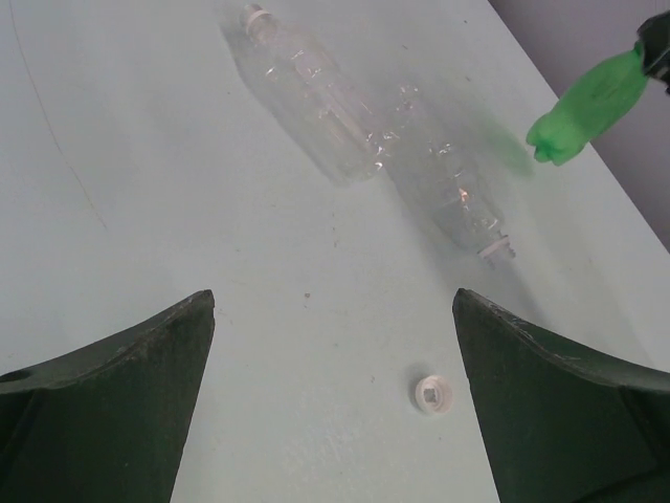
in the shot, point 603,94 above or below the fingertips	above
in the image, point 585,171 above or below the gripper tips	above
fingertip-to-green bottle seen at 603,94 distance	40 centimeters
